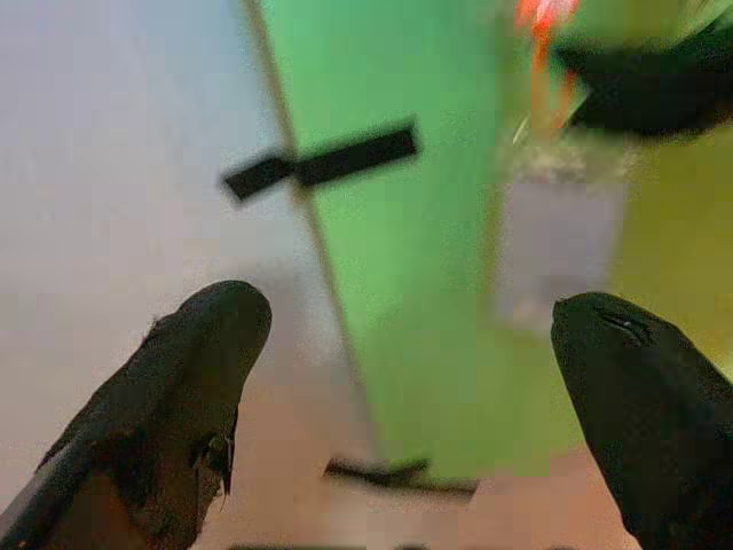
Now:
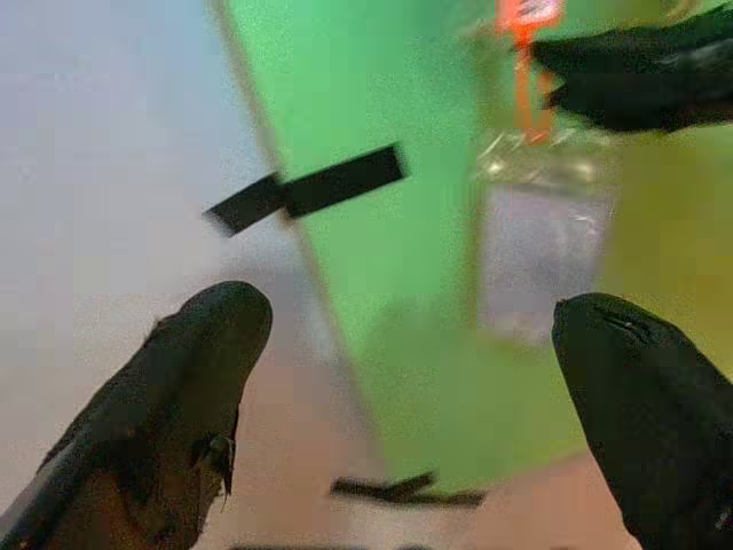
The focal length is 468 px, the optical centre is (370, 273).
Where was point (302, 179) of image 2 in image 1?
[316, 155]
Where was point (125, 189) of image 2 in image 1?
[140, 154]
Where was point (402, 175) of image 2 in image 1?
[419, 151]
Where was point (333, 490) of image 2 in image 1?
[328, 472]
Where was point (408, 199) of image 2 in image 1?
[420, 180]
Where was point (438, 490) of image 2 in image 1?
[434, 476]
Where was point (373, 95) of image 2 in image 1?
[392, 72]
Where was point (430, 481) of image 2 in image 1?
[426, 466]
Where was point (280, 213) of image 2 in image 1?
[291, 185]
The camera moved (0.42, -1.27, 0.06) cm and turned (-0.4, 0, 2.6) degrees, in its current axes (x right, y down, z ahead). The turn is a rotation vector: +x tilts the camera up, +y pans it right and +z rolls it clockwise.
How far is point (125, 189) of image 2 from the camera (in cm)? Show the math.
Match in image 1: (140, 154)
Lens distortion: small
Corrected for the turn = (140, 154) rotated by (0.4, 0, -2.6) degrees = (134, 161)
Shift in y = 161 − 189 = -28 px
Pixels from centre = 161 − 273 = -112 px
Depth = (focal length × move down − pixels from centre × move ahead) / shift = (468 × (-1.27) − (-112) × 0.06) / (-28) = (-594.36 − (-6.72)) / (-28) = -587.64 / (-28) = 21.0 cm
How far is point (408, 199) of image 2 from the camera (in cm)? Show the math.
Match in image 1: (420, 180)
Lens distortion: small
Corrected for the turn = (420, 180) rotated by (0.4, 0, -2.6) degrees = (416, 174)
Shift in y = 174 − 199 = -25 px
Pixels from centre = 174 − 273 = -99 px
Depth = (focal length × move down − pixels from centre × move ahead) / shift = (468 × (-1.27) − (-99) × 0.06) / (-25) = (-594.36 − (-5.94)) / (-25) = -588.42 / (-25) = 23.5 cm
